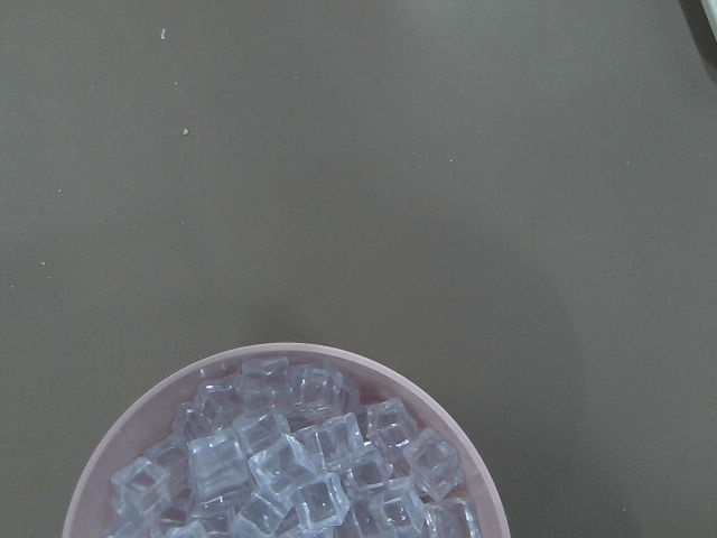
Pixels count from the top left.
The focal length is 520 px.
What's the depth to the point at (590, 77) (cm)? 34.3 centimetres
What distance is the point at (545, 95) from the camera at (cm)? 34.3 centimetres
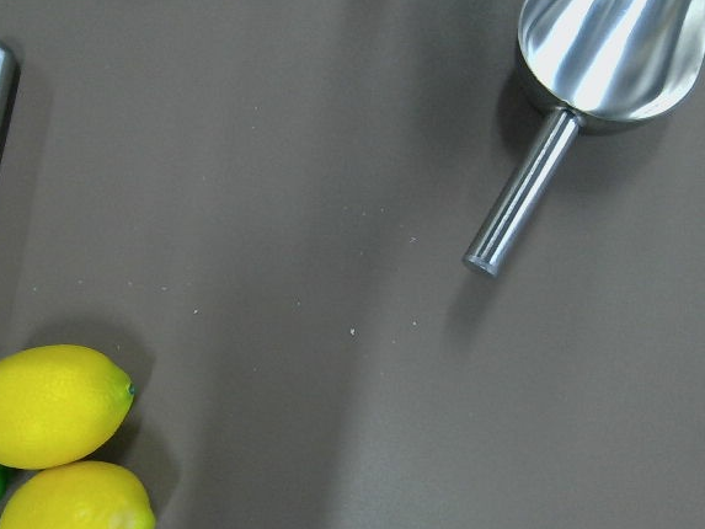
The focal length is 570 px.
What's the depth to the point at (521, 282) (cm)? 33.5 centimetres
What distance is the point at (573, 481) from the camera at (cm)? 32.8 centimetres
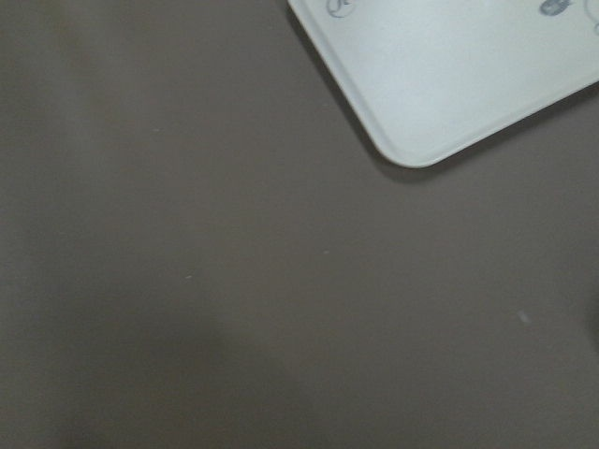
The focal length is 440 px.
What's the depth to the point at (311, 270) (cm)? 30.4 centimetres
What distance is the point at (465, 317) from the camera at (cm)? 28.1 centimetres
